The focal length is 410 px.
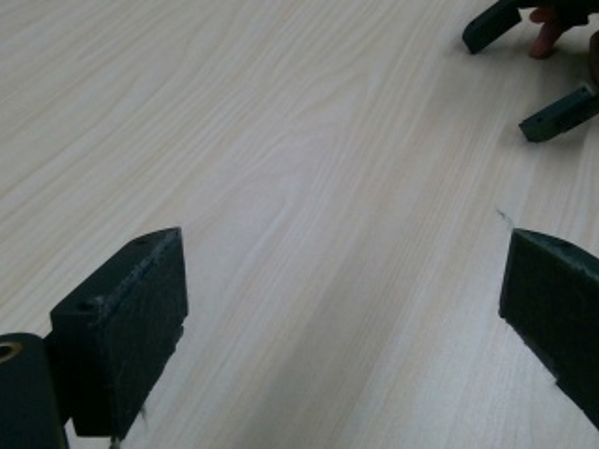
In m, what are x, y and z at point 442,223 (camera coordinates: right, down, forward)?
(0.082, -0.001, 0.231)

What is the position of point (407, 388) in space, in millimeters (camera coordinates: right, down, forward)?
(49, 75, 185)

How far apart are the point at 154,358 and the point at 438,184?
0.676 ft

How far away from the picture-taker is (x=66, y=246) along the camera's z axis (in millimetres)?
218

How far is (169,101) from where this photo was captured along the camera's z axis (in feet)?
0.905

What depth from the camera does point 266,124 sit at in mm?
267

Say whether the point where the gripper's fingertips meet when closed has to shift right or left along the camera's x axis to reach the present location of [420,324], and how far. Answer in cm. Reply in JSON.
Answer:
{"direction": "right", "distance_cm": 4.8}

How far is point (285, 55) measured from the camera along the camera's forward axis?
305mm

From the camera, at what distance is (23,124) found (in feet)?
0.862

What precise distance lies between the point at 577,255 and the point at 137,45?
1.049ft

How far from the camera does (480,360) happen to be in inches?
7.55

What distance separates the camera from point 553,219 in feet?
0.767

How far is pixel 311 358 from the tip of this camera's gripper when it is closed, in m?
0.096

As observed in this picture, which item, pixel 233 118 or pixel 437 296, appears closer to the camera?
pixel 437 296

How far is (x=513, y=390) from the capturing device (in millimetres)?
185

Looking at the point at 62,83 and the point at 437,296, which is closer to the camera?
the point at 437,296

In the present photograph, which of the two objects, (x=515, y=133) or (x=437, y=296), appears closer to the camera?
(x=437, y=296)

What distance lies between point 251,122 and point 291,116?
2.6cm

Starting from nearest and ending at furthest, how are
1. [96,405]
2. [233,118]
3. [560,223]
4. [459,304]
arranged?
[96,405], [459,304], [560,223], [233,118]

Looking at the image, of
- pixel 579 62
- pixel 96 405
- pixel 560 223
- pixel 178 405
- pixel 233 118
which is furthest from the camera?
pixel 579 62

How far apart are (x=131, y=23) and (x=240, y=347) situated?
271 millimetres

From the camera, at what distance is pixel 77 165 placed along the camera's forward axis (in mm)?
246

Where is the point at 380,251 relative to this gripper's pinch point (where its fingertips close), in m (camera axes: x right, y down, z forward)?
(0.032, 0.007, 0.107)

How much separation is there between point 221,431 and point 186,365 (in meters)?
0.033

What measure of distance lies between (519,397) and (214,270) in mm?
159

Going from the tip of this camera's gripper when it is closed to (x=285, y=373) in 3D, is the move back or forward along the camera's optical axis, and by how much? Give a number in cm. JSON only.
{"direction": "forward", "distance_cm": 7.4}

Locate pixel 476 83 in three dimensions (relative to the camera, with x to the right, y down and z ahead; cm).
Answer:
(13.1, -10.4, 29.6)
